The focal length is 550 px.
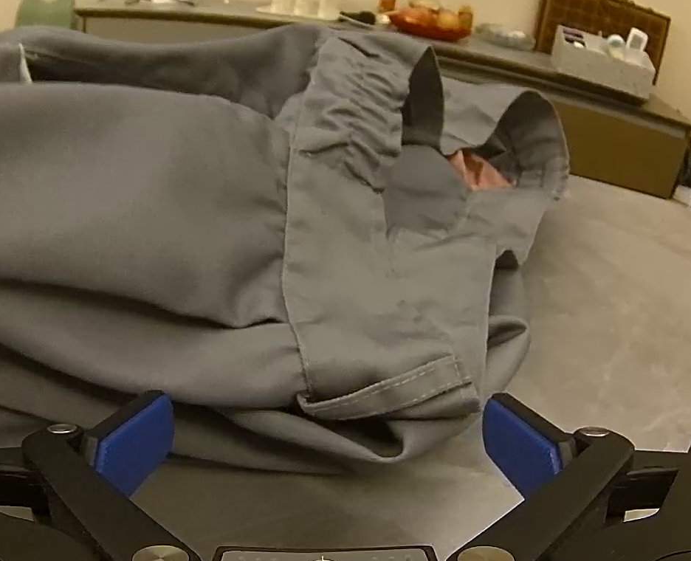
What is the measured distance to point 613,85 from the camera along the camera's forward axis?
4.309 feet

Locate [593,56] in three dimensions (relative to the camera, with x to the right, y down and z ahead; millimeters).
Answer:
(665, -598, 1289)

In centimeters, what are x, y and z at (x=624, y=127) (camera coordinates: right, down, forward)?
(76.9, -42.3, 134.9)

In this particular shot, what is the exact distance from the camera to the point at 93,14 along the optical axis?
1.36 m

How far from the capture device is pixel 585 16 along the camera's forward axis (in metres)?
1.49

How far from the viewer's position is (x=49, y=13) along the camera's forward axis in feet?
5.05

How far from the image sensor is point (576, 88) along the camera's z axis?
4.468 ft

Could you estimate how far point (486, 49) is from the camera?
1.39m

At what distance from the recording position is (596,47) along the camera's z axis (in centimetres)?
129.6

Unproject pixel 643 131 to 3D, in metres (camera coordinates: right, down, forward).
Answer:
(0.832, -0.418, 1.348)

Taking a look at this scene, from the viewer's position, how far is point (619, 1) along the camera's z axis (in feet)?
4.73

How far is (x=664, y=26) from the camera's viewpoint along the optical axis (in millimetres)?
1452
